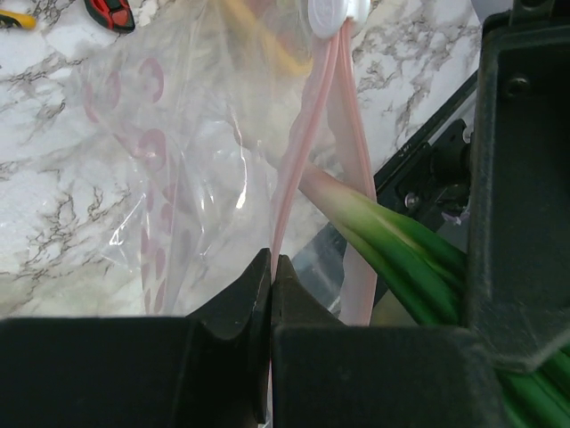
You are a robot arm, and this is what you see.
i need the depth for the surface at (247, 32)
I need it in cm. Just the number.
42.3
i need the depth for the surface at (96, 198)
I need it in cm. Just the number.
35.9
i need the depth for the surface at (501, 319)
I need it in cm. Just the number.
7.3
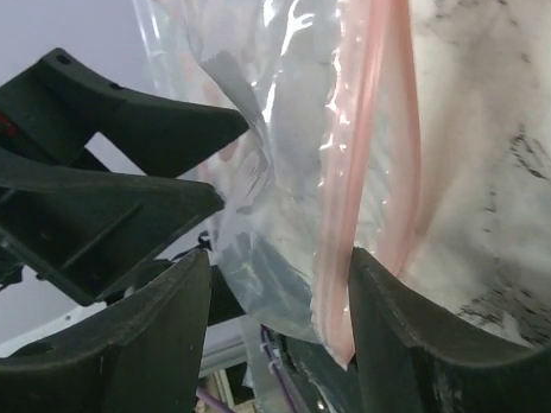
i need the depth for the surface at (398, 226)
I need it in cm. Just the number.
16.5
i need the depth for the surface at (512, 236)
I need it in cm. Just the number.
11.7
i need the depth for the surface at (462, 407)
I need it in cm. Just the number.
4.9
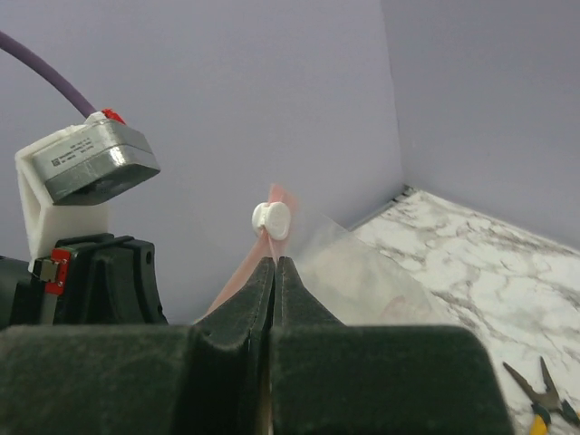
i need the depth for the surface at (69, 229)
I need it in cm. Just the number.
16.7
i need the depth for the surface at (430, 57)
I need it in cm. Just the number.
62.3
i need the depth for the surface at (208, 294)
I need it in cm. Just the number.
70.0
